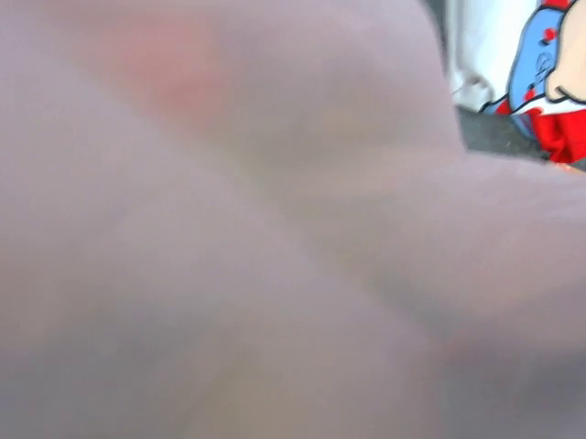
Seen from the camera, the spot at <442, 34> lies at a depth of 26.6 cm.
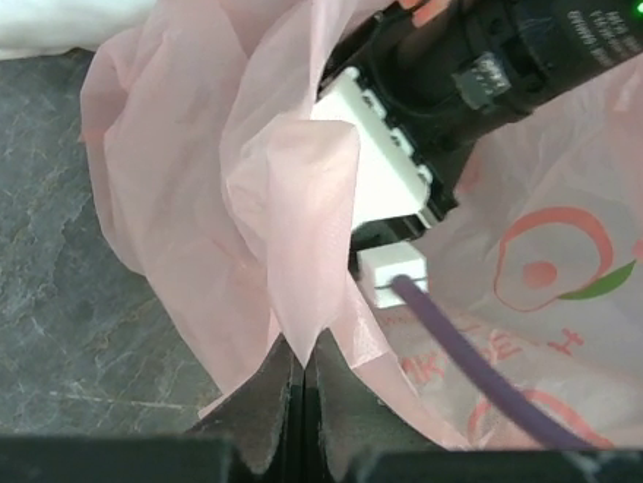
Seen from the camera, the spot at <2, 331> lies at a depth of 32.3 cm.
